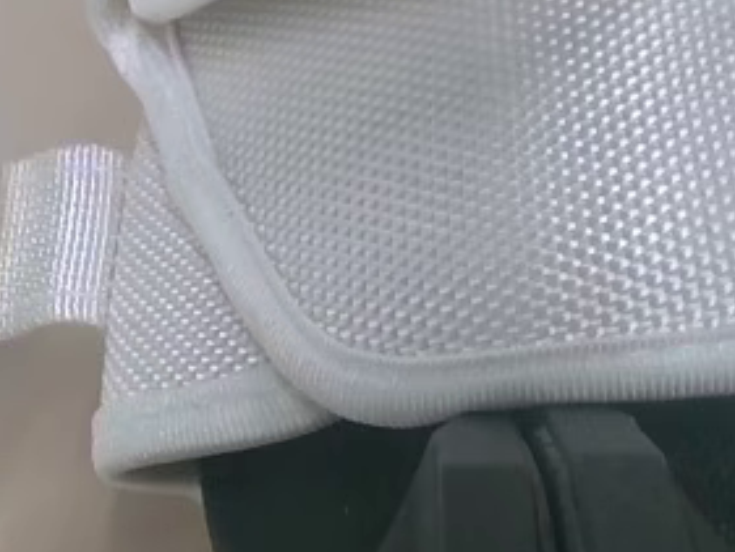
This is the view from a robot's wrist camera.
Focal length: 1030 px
(1) From this vantage point, how far off is the spot at pixel (69, 210)? Answer in inches. Use a full sentence.
Solution: From the lens, the spot at pixel (69, 210) is about 5.9 inches away.
(2) Depth estimate for the spot at pixel (712, 35), please. Answer in inches. Use a full sentence.
Solution: The z-distance from the camera to the spot at pixel (712, 35) is 4.1 inches.
(3) Given 10 inches, is the spot at pixel (3, 294) nearer the camera than that?
Solution: yes
(4) Could you estimate how far the spot at pixel (602, 508) is from the camera? Answer in inches. Use a full sentence.
Solution: From the lens, the spot at pixel (602, 508) is about 2.9 inches away.
